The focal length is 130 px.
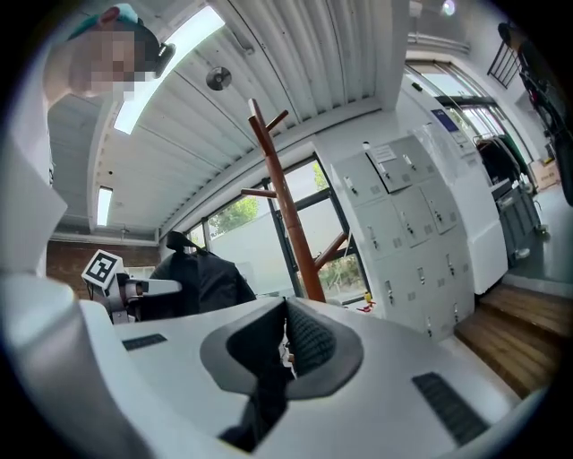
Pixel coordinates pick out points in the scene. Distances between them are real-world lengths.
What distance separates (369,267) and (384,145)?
109.9cm

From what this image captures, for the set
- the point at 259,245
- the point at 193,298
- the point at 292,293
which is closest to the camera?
the point at 193,298

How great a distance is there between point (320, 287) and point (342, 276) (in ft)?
5.405

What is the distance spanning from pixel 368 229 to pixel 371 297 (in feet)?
3.126

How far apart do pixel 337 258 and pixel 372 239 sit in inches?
33.00

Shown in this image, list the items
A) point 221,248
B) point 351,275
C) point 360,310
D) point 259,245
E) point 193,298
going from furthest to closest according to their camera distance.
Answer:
point 221,248 > point 259,245 > point 351,275 > point 360,310 > point 193,298

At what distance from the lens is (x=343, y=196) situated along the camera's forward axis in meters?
1.205

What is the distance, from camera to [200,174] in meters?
1.937

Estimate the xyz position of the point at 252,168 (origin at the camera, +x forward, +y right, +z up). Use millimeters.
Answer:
(1985, -574, 962)

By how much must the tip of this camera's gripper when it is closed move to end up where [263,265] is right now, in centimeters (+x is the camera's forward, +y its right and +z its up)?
(200.7, -39.1, -52.5)

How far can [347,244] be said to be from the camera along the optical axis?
5.407 ft

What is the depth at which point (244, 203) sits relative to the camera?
2368mm

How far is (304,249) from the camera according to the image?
25.3 cm

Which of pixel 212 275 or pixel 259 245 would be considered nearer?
pixel 212 275

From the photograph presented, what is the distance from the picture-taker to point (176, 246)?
218mm

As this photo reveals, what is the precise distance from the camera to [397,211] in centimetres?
86.7

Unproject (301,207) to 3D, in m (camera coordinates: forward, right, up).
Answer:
(1.929, 0.187, 0.325)

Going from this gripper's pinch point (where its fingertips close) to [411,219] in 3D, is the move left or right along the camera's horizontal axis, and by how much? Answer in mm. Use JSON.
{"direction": "right", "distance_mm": 948}

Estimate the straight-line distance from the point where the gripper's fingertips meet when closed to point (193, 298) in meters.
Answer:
0.215

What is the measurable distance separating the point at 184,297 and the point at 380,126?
7.913ft

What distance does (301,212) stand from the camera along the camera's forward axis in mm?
1929

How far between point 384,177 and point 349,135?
1048 mm

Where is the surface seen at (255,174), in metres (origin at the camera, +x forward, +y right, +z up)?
(2.029, -0.522, 0.886)

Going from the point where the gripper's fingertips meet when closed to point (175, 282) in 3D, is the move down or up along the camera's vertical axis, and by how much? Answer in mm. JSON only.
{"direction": "down", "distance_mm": 47}

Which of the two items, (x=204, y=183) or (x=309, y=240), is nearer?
(x=309, y=240)

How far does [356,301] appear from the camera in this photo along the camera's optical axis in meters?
1.488

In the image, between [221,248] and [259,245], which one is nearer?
[259,245]
